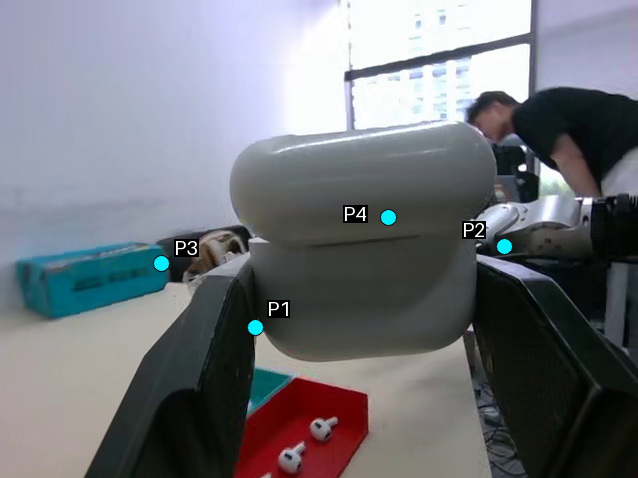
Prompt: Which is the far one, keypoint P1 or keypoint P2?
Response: keypoint P2

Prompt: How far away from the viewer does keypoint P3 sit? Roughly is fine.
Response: around 86 centimetres

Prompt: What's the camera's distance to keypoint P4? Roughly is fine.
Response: around 8 centimetres

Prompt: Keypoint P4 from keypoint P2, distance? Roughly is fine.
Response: around 34 centimetres

